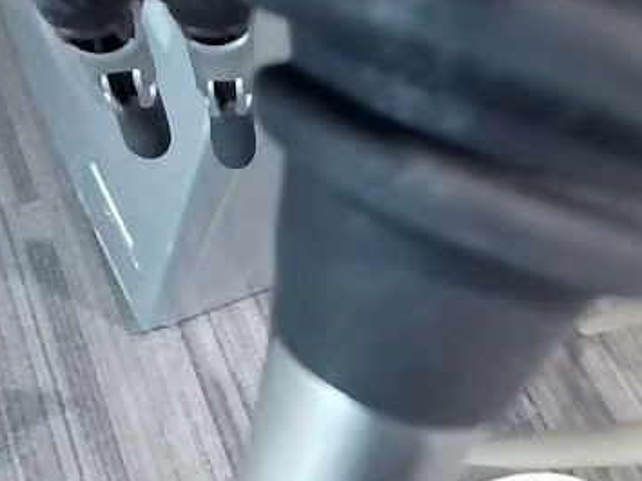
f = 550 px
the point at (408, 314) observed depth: 7.5 centimetres
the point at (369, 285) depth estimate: 7.5 centimetres
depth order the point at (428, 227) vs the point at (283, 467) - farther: the point at (283, 467)
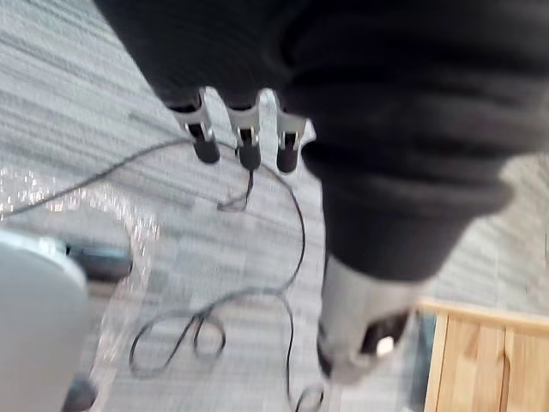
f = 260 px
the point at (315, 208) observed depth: 73.5 centimetres
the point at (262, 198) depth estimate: 65.8 centimetres
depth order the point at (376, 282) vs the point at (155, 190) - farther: the point at (155, 190)
